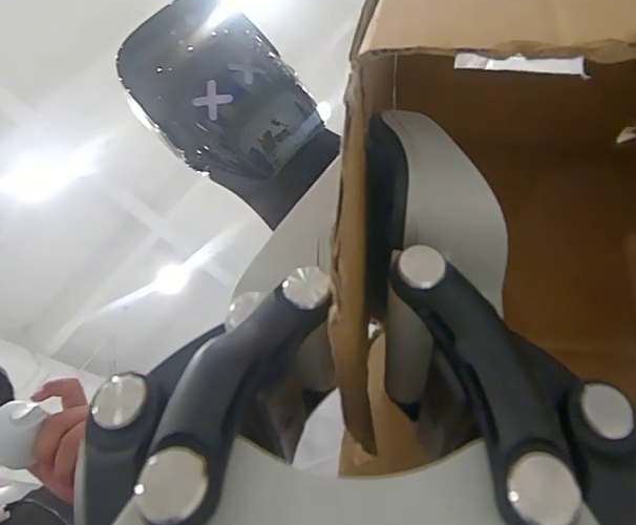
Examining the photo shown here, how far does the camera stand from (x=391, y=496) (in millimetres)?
64

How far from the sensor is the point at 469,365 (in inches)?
2.87

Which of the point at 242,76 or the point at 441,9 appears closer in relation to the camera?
the point at 441,9

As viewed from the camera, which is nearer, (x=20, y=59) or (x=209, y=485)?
(x=209, y=485)

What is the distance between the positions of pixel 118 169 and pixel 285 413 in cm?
424.2

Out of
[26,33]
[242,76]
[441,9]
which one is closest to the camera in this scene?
[441,9]

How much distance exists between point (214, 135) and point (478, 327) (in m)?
0.45

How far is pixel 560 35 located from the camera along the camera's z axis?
0.08 meters

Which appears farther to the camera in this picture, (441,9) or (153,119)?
(153,119)

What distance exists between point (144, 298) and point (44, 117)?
5.981ft

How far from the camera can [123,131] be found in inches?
150.42

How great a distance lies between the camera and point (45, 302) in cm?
447.7

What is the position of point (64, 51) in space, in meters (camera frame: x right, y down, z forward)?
(-1.747, -1.440, 3.333)

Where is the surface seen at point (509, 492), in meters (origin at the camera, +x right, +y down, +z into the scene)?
(0.022, 0.025, 0.060)

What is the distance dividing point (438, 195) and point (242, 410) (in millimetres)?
49

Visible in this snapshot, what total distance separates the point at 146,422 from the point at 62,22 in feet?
12.89

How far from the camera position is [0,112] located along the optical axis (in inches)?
135.95

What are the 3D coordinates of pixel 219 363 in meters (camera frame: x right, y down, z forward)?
(-0.013, 0.014, 0.079)

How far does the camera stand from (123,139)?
385.7 cm

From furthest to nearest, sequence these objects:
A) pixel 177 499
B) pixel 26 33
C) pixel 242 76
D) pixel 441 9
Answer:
1. pixel 26 33
2. pixel 242 76
3. pixel 441 9
4. pixel 177 499

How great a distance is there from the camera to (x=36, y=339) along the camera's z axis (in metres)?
4.66

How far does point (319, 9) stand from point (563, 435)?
4.41m

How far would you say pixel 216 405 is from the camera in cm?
7.4
